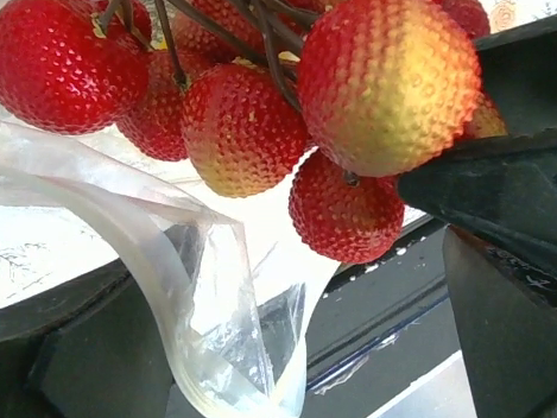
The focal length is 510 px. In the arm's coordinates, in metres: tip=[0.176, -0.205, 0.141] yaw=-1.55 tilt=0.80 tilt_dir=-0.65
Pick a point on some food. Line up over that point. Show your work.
Food: pixel (347, 215)
Where the gripper would land: (306, 226)
Gap right in the image ≈ 0.010 m
Gap up in the image ≈ 0.004 m
Image right, in the arm's axes = (cos(yaw), sin(yaw)) = (cos(-1.55), sin(-1.55)) = (0.021, -1.000)
Image up, in the arm's axes = (-sin(yaw), cos(yaw)) = (1.000, 0.021)
Move = gap right * image right + gap up * image up = 0.010 * (0.021, -1.000) + 0.004 * (1.000, 0.021) = (0.004, -0.010) m
New position = tip + move = (0.176, -0.205) + (0.004, -0.010) = (0.180, -0.215) m
Length of the move = sqrt(0.004^2 + (-0.010)^2) = 0.011 m
Lined up to begin with (within 0.02 m)? 0.011 < 0.02, so yes
